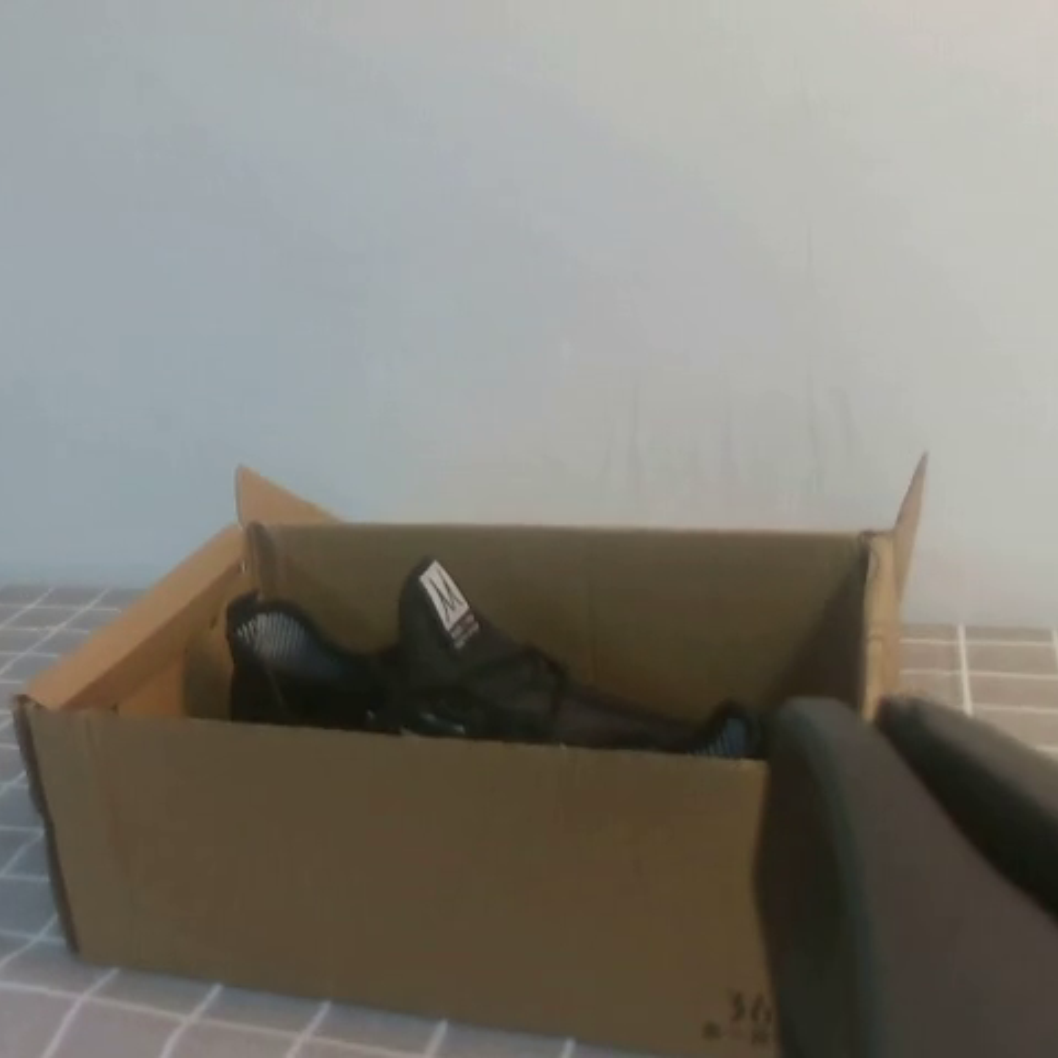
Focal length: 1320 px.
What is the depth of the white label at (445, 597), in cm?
62.6
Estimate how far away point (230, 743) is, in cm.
49.7
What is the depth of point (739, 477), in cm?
80.7
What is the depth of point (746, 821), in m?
0.429
